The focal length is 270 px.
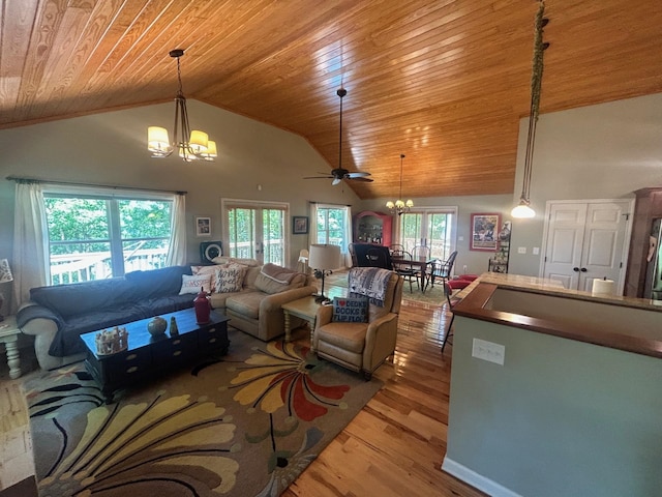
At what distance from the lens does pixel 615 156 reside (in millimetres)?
3850

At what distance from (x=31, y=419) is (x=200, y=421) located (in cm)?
135

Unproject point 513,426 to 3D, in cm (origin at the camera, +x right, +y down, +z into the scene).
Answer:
(105, 102, 155)

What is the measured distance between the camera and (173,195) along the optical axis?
14.8 feet

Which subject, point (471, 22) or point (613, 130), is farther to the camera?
point (613, 130)

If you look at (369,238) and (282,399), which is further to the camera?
(369,238)

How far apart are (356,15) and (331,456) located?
3.83 metres

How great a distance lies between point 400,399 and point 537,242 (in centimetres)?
384

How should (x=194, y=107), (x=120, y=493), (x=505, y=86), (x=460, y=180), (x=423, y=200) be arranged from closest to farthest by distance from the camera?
(x=120, y=493)
(x=505, y=86)
(x=194, y=107)
(x=460, y=180)
(x=423, y=200)

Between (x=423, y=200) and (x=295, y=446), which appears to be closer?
(x=295, y=446)

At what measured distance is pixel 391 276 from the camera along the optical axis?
3105 millimetres

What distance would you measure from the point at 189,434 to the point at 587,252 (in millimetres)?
5723

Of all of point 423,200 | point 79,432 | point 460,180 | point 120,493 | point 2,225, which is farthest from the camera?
point 423,200

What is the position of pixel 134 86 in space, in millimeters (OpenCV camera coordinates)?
(-2321, -1917, 3174)

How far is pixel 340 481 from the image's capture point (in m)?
1.69

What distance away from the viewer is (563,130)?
418 centimetres

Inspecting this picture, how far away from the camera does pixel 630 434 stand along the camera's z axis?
127 centimetres

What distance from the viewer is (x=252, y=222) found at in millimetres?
5922

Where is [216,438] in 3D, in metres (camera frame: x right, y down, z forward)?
(-0.85, 1.40, 1.98)

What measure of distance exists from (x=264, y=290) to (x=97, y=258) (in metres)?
2.42

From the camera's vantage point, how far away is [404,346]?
3459mm

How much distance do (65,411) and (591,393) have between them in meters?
3.68

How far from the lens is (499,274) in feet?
11.7
